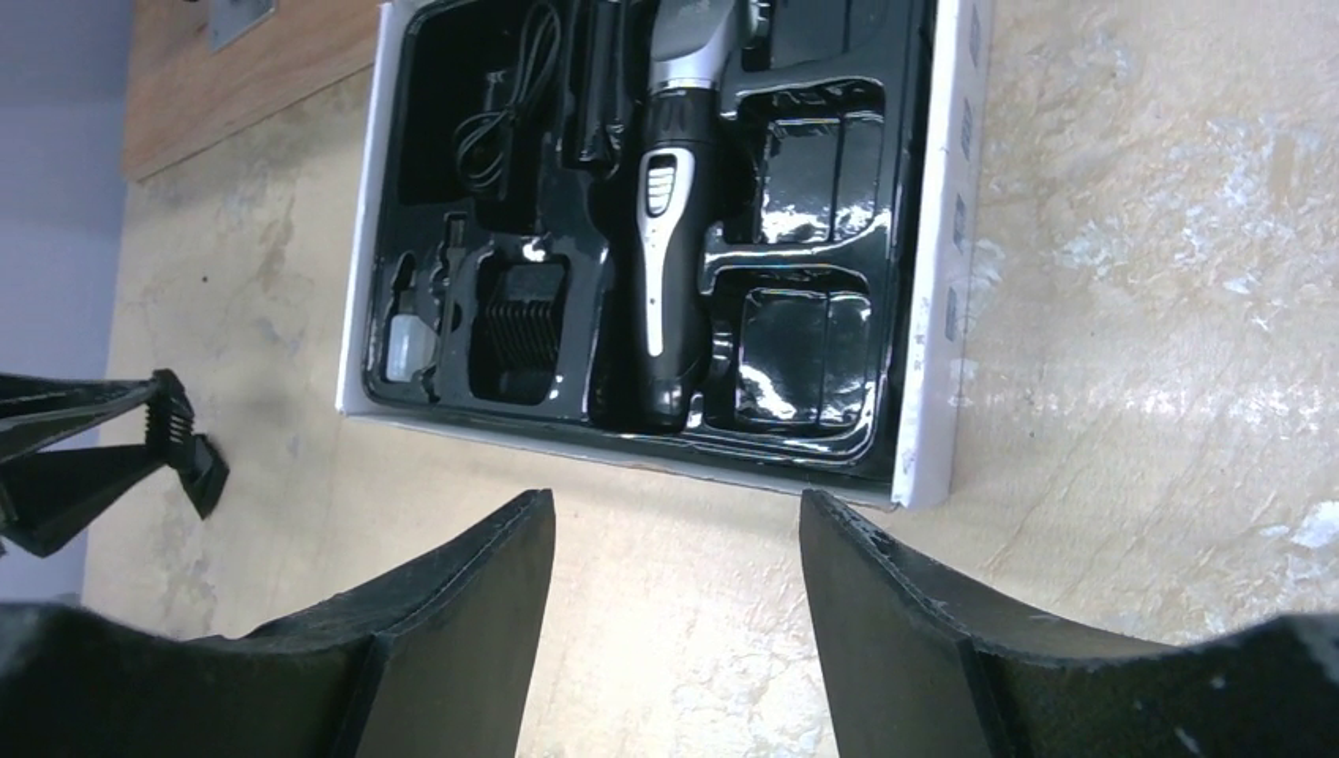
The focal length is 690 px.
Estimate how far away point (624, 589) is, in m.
0.308
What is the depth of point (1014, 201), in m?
0.233
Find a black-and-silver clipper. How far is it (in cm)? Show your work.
Location: (695, 35)
Edge pixels: (638, 208), (712, 216)
Apparent span = √((712 − 638)² + (216 − 208)²) = 74 px
Physical span ≈ 2.8 cm
Distance = focal length × physical span / apparent span = 690 × 2.8 / 74 = 26.1 cm
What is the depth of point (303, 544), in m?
0.445
